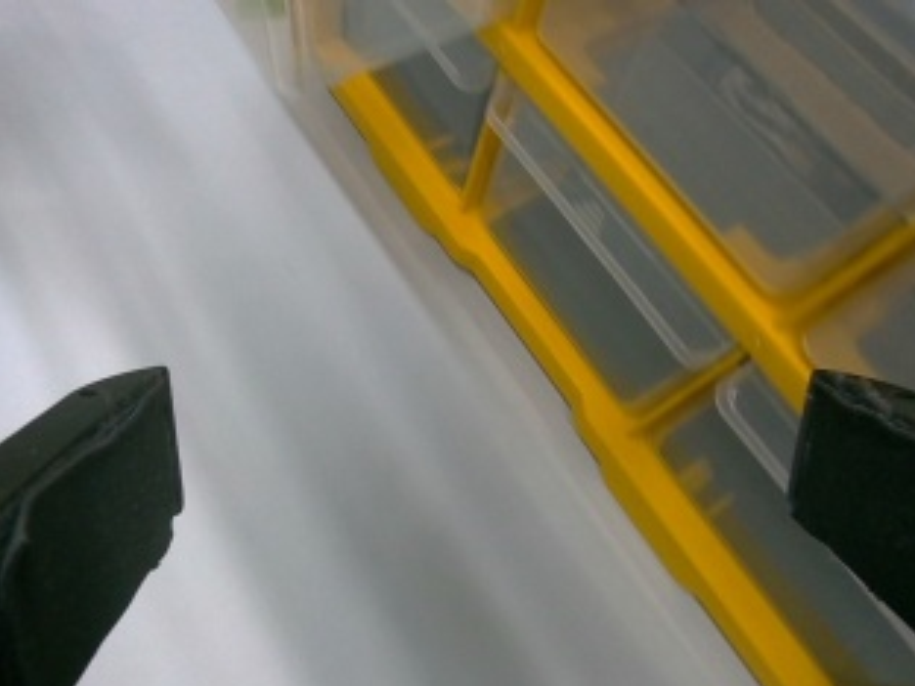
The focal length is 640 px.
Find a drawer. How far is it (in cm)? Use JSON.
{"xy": [670, 329], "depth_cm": 19.6}
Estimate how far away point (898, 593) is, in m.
0.074
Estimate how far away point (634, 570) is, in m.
0.258
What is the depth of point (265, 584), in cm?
23.8
